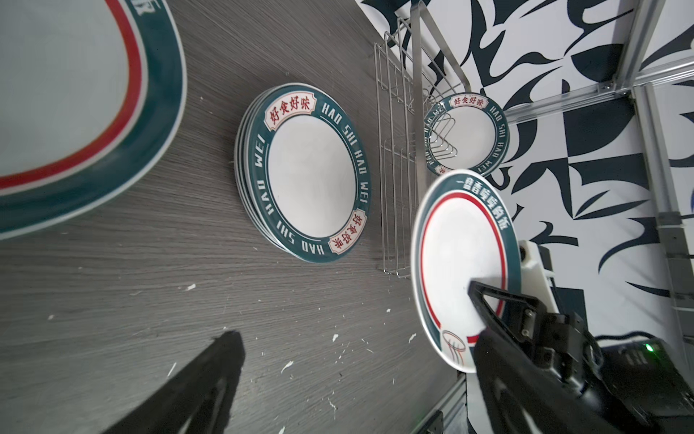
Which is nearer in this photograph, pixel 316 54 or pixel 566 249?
pixel 316 54

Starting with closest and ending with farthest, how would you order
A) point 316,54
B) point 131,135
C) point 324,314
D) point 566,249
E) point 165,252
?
point 131,135
point 165,252
point 324,314
point 316,54
point 566,249

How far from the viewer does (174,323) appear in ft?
0.629

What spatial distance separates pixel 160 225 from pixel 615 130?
93.2cm

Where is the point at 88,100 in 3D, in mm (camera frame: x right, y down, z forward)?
(-157, -59, 142)

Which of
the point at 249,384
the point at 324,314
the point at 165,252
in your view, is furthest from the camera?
the point at 324,314

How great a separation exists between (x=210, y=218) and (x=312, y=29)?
278mm

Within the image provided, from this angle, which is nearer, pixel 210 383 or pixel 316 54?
pixel 210 383

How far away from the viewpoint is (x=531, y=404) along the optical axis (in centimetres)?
6.2

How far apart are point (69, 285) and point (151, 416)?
0.154m

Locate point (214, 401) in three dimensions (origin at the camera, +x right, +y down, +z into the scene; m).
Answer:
(-0.050, 0.064, 0.085)

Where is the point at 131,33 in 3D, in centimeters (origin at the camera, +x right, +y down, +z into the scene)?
(-14.4, -10.4, 15.5)

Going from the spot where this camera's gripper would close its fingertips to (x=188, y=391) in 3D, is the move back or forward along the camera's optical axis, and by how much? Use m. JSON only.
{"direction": "back", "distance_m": 0.019}

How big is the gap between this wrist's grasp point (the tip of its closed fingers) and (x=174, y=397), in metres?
0.057

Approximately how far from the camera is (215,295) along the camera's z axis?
0.710ft

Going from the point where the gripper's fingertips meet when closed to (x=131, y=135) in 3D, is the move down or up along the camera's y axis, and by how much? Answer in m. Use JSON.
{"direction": "up", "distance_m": 0.092}

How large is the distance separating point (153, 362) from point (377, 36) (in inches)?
21.85

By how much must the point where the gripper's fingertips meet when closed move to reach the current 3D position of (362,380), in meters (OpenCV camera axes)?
(0.010, 0.192, 0.270)

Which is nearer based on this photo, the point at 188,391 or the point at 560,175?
the point at 188,391

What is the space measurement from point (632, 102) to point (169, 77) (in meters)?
0.925

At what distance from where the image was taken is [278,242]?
221 mm

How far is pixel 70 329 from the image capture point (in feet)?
0.496

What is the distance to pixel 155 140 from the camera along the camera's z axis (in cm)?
15.3

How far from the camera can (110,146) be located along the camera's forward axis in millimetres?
143

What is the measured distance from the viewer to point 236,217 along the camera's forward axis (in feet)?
0.774

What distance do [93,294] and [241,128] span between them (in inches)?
5.93

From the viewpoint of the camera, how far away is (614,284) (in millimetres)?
566
